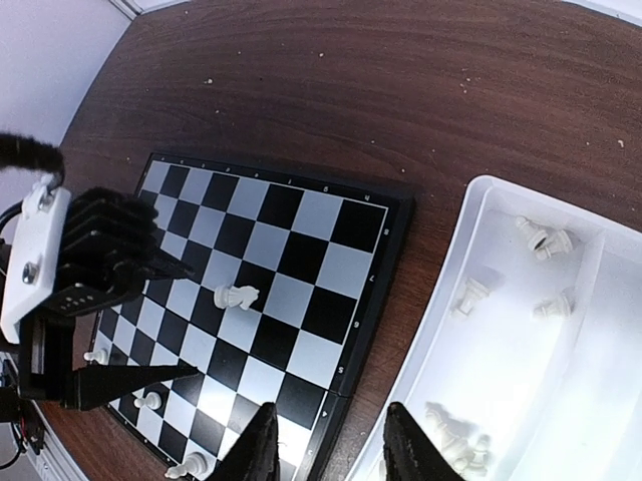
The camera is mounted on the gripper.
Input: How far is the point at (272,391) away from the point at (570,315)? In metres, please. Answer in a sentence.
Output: I get 0.204 m.
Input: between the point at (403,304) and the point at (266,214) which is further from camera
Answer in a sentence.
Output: The point at (266,214) is further away.
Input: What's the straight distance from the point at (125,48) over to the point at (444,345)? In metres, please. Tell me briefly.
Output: About 0.664 m.
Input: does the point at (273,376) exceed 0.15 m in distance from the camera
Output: Yes
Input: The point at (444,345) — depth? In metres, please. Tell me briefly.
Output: Maybe 0.202 m.
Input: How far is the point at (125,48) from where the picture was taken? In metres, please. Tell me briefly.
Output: Roughly 0.479 m.
